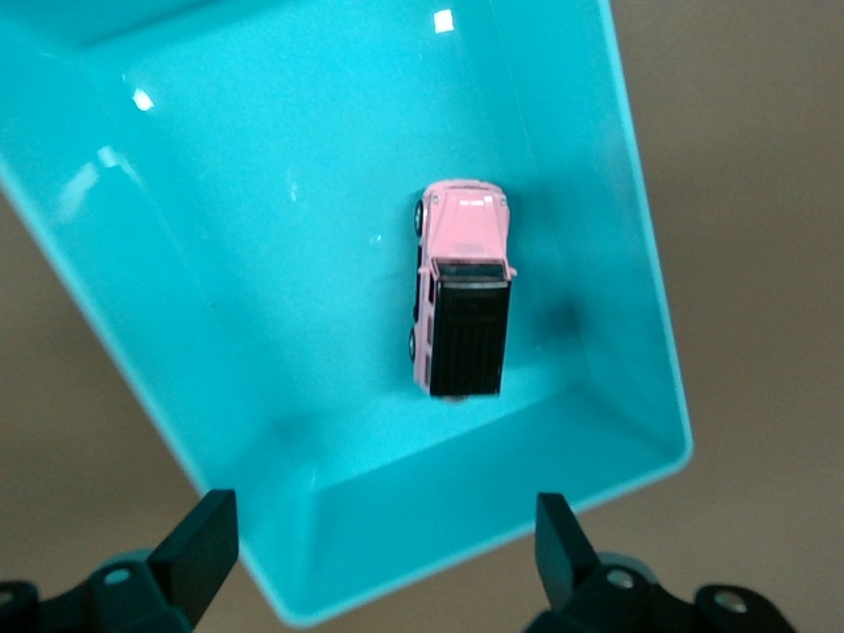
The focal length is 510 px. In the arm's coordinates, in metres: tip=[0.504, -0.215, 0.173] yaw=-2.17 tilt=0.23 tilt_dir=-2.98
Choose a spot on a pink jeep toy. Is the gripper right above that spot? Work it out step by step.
Pink jeep toy: at (460, 288)
Spot straight below the gripper: (362, 338)
Gap right in the picture ≈ 0.051 m
Gap up in the picture ≈ 0.042 m
Picture right, in the arm's axes = (cos(yaw), sin(yaw)) = (cos(-2.17), sin(-2.17)) = (-0.564, -0.826)
Picture up, in the arm's axes = (-sin(yaw), cos(yaw)) = (0.826, -0.564)
Move = gap right × picture right + gap up × picture up = 0.051 × (-0.564, -0.826) + 0.042 × (0.826, -0.564) = (0.006, -0.066) m
Goal = tip + move = (0.504, -0.215) + (0.006, -0.066) = (0.510, -0.281) m
Distance to move = √(0.006² + (-0.066)²) = 0.066 m
Lined up (within 0.02 m)? 0.066 ≥ 0.02, so no
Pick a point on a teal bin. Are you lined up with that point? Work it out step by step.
Teal bin: at (264, 264)
Spot straight below the gripper: (362, 338)
Gap right in the picture ≈ -0.056 m
Gap up in the picture ≈ 0.050 m
Picture right, in the arm's axes = (cos(yaw), sin(yaw)) = (cos(-2.17), sin(-2.17)) = (-0.564, -0.826)
Picture up, in the arm's axes = (-sin(yaw), cos(yaw)) = (0.826, -0.564)
Move = gap right × picture right + gap up × picture up = -0.056 × (-0.564, -0.826) + 0.050 × (0.826, -0.564) = (0.073, 0.018) m
Goal = tip + move = (0.504, -0.215) + (0.073, 0.018) = (0.577, -0.197) m
Distance to move = √(0.073² + 0.018²) = 0.075 m
Lined up (within 0.02 m)? 0.075 ≥ 0.02, so no
